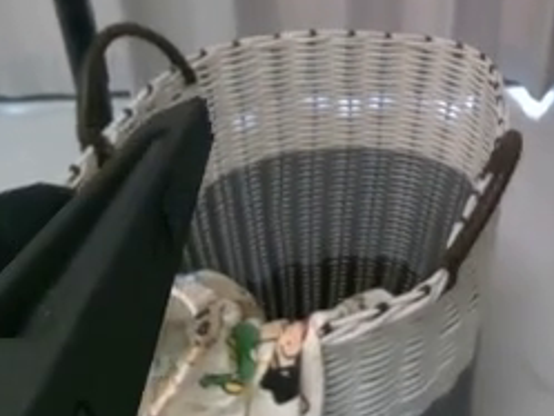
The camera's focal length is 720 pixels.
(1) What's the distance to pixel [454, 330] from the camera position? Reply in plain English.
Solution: Around 507 mm.
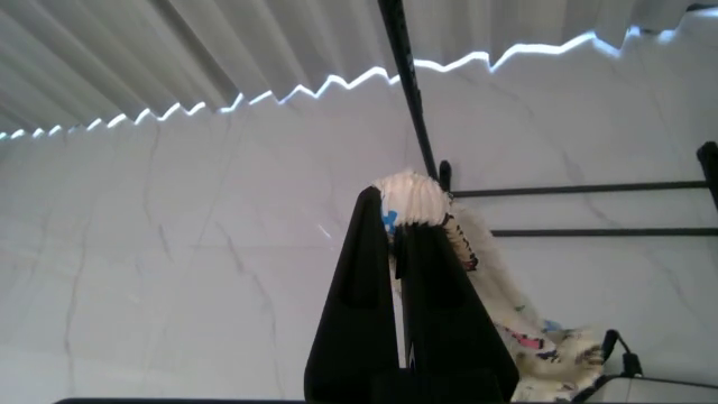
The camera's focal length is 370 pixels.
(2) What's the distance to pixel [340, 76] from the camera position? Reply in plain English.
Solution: Around 1623 mm.
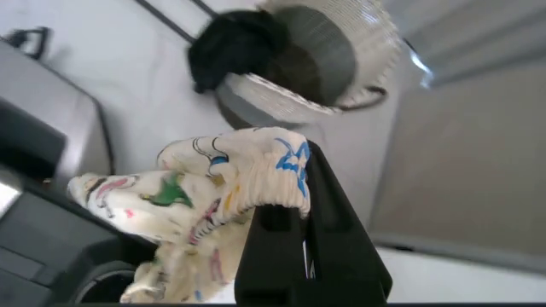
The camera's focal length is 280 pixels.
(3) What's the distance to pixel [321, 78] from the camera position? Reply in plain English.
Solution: Around 1004 mm.
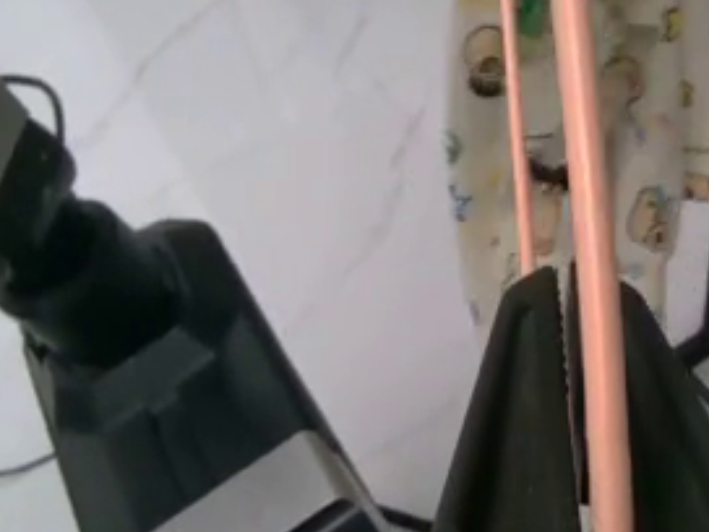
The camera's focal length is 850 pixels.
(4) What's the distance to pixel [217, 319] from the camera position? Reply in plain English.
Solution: Around 555 mm.
